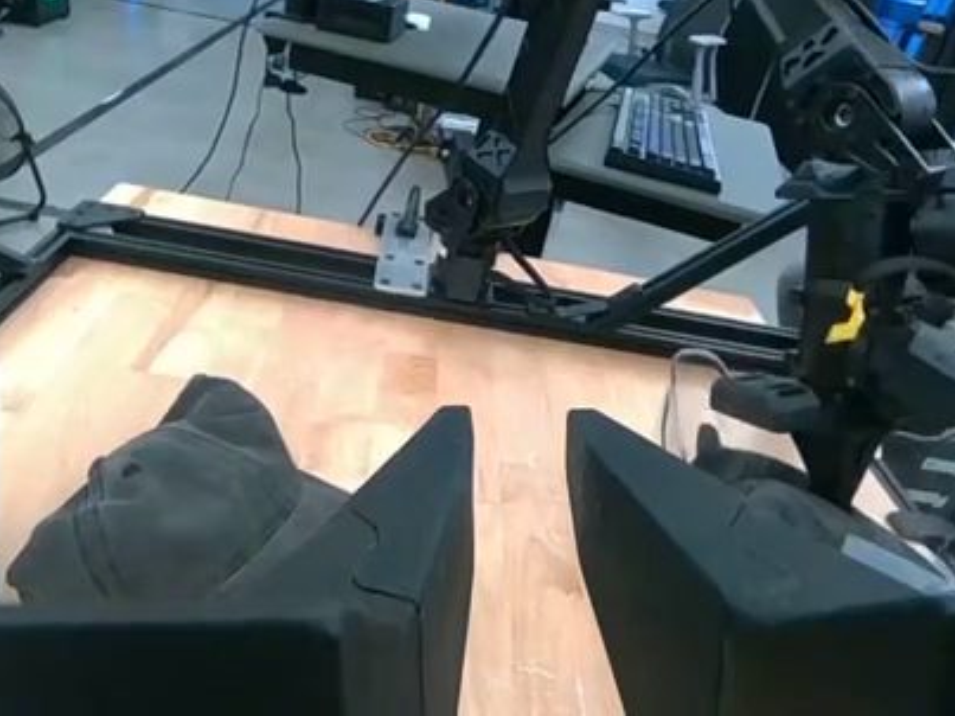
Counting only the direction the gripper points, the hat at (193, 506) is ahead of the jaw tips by 0.242 m.
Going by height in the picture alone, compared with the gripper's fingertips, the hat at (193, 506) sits lower.
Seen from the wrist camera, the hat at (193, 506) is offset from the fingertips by 0.140 m left.
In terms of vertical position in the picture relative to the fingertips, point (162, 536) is further down.
